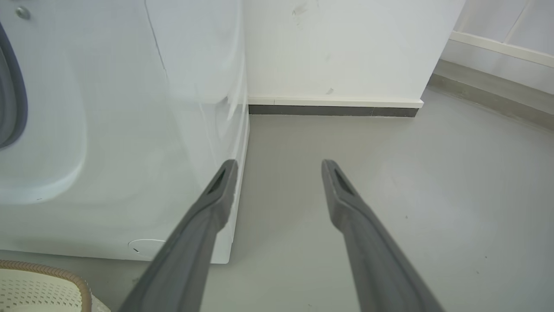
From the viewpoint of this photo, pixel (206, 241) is 7.3 centimetres away.
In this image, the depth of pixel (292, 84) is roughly 78.9 centimetres.
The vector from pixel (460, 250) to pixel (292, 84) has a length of 68.1 centimetres.
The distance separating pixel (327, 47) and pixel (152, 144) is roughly 66.5 centimetres.
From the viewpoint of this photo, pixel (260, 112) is 87.7 centimetres away.
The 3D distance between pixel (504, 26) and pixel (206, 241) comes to 156.4 centimetres.
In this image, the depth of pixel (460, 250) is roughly 46.7 centimetres.
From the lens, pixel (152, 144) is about 20.3 centimetres away.
